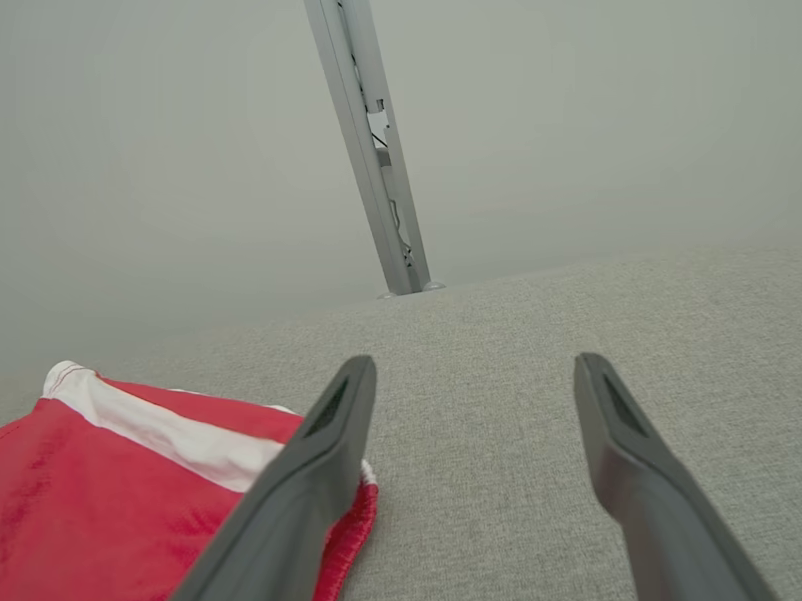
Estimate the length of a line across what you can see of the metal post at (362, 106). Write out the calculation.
True size: about 6.7 cm
Endpoints: (337, 113), (390, 99)
Size in the image = sqrt((390 - 337)^2 + (113 - 99)^2) = 55 px
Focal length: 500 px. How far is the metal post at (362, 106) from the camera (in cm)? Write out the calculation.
Depth = focal length * true size / size in the image = 500 * 6.7 / 55 = 60.9 cm
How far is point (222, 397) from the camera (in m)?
0.330
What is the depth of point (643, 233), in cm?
70.7
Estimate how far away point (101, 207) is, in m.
0.647
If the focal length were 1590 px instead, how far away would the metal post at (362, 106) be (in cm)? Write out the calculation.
Depth = focal length * true size / size in the image = 1590 * 6.7 / 55 = 193.7 cm
